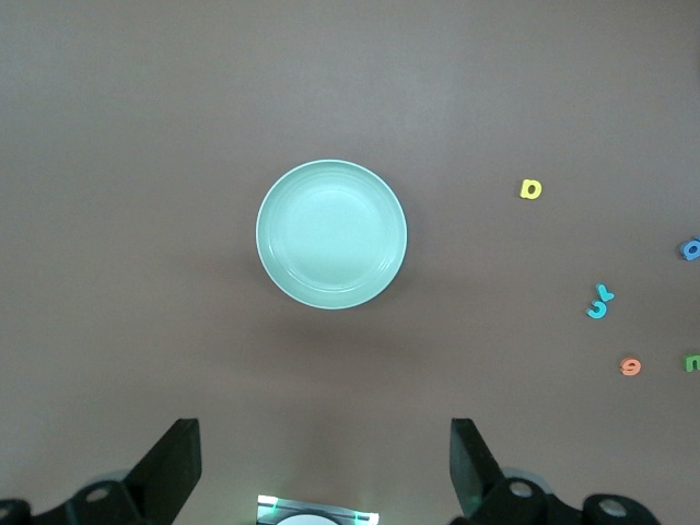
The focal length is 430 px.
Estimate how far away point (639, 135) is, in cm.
53.7
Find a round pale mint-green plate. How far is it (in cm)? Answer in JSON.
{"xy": [331, 221], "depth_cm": 56.7}
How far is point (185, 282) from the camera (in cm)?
60.1
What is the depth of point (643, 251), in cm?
57.0
